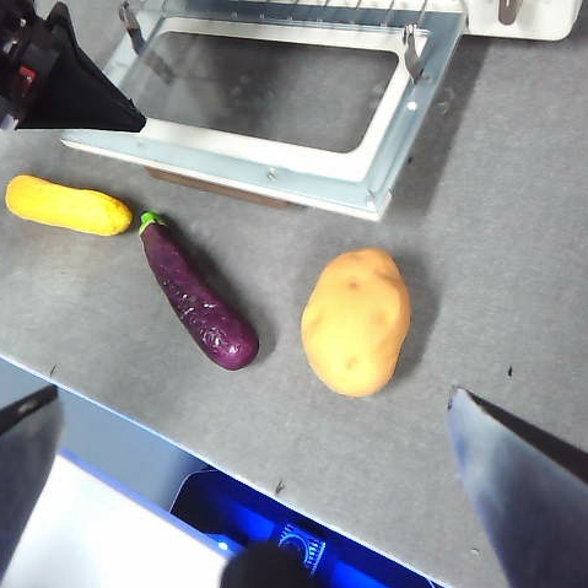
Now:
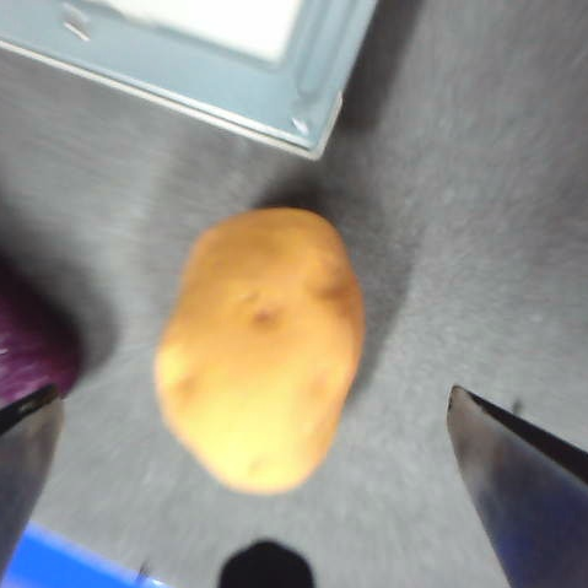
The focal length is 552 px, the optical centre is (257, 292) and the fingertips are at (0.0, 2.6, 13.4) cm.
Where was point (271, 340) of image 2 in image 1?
[356, 293]
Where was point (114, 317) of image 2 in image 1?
[276, 330]
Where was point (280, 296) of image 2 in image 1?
[362, 275]
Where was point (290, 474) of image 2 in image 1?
[368, 373]
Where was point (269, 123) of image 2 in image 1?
[356, 204]
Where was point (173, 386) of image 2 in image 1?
[310, 324]
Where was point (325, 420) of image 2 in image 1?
[387, 342]
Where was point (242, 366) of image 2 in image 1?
[342, 306]
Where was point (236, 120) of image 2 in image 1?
[340, 203]
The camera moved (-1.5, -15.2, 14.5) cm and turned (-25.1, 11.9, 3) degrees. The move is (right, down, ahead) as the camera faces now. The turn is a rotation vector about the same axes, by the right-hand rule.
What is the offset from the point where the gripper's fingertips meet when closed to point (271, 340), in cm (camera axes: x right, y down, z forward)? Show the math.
In image 1: (356, 293)
Lens distortion: small
With the camera's turn undone = (356, 293) rotated by (25.1, -11.9, -3) degrees = (236, 33)
Disparity in y = 33 − 340 = -307 px
Pixels from centre = 33 − 292 = -259 px
Depth = (focal length × move down − pixels from centre × move ahead) / disparity = (552 × (-15.2) − (-259) × 14.5) / (-307) = (-8390.4 − (-3755.5)) / (-307) = -4634.9 / (-307) = 15.1 cm
Right of the camera = (x − centre x) × depth / focal length = (271 − 257) × 15.1 / 552 = 0.4 cm
Down from the camera = (y − centre y) × depth / focal length = (340 − 292) × 15.1 / 552 = 1.3 cm
Offset = (right, down, depth) − fingertips = (0.4, 1.3, 15.1) − (0.0, 2.6, 13.4) = (0.4, -1.3, 1.7) cm
Would closing now pinch that exact spot? no
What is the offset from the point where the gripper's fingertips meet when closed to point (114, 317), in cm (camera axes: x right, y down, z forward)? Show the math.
In image 1: (276, 330)
Lens distortion: small
With the camera's turn undone = (276, 330) rotated by (25.1, -11.9, -3) degrees = (151, 78)
Disparity in y = 78 − 317 = -239 px
Pixels from centre = 78 − 292 = -214 px
Depth = (focal length × move down − pixels from centre × move ahead) / disparity = (552 × (-15.2) − (-214) × 14.5) / (-239) = (-8390.4 − (-3103)) / (-239) = -5287.4 / (-239) = 22.1 cm
Right of the camera = (x − centre x) × depth / focal length = (114 − 257) × 22.1 / 552 = -5.7 cm
Down from the camera = (y − centre y) × depth / focal length = (317 − 292) × 22.1 / 552 = 1.0 cm
Offset = (right, down, depth) − fingertips = (-5.7, 1.0, 22.1) − (0.0, 2.6, 13.4) = (-5.7, -1.6, 8.7) cm
Would closing now pinch that exact spot? no
